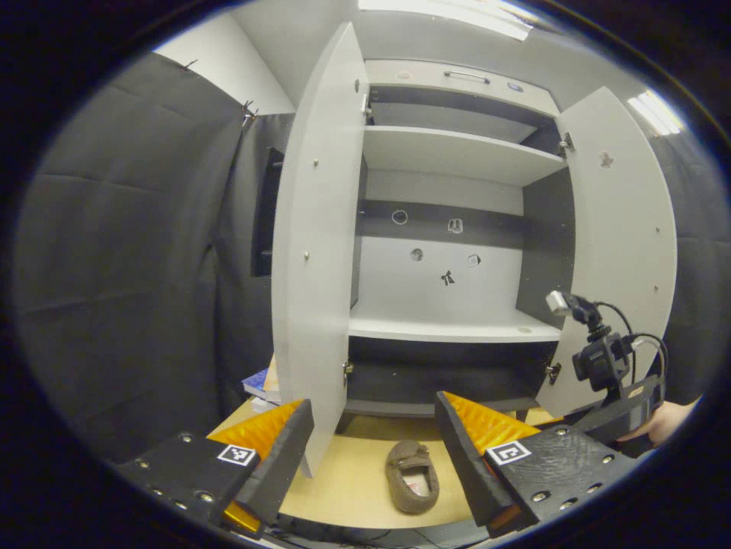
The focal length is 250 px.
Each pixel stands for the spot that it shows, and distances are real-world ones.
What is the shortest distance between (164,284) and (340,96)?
97.0 centimetres

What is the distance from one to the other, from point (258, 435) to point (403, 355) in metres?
0.631

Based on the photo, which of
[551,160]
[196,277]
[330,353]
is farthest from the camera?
[196,277]

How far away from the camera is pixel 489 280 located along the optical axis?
2.291 feet

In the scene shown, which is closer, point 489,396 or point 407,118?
point 489,396

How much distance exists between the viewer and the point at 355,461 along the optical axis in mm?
378

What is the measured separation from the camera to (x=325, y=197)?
259 mm

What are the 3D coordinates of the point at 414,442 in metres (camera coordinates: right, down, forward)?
(0.100, 0.388, 0.377)

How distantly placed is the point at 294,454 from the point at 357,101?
0.567m

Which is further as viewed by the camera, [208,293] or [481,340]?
[208,293]

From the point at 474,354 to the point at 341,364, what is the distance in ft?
1.491

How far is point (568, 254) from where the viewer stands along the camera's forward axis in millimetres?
439

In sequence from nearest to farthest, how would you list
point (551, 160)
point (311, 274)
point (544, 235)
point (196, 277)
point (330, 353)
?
point (311, 274), point (330, 353), point (551, 160), point (544, 235), point (196, 277)

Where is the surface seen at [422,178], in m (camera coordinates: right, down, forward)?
(0.174, -0.334, 0.682)

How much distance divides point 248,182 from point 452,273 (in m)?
0.873

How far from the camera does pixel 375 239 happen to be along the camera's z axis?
2.307ft

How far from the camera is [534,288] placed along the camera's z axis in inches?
23.10

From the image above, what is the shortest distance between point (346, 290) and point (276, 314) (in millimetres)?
237

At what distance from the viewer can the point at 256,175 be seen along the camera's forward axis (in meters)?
0.861

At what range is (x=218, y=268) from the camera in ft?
2.772

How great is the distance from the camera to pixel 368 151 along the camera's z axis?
1.923 feet

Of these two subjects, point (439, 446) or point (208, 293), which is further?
point (208, 293)

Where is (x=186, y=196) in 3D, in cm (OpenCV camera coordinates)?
(-80.9, -40.3, 82.5)
